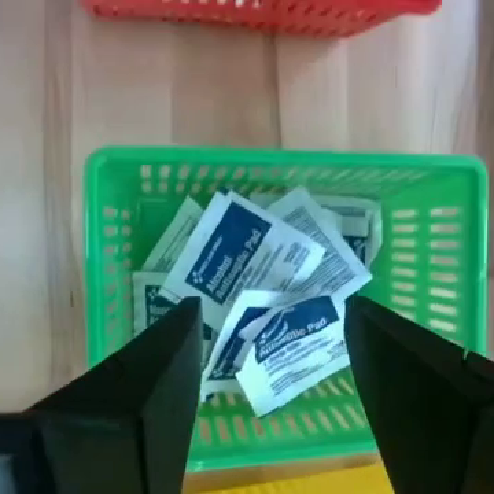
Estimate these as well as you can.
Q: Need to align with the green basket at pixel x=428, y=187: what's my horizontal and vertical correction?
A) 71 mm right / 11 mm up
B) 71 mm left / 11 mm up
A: A
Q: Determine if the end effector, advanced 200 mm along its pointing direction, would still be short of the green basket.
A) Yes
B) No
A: B
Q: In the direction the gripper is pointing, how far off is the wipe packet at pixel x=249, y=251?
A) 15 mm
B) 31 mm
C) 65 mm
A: C
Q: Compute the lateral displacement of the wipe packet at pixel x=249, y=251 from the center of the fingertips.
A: 8 mm left.
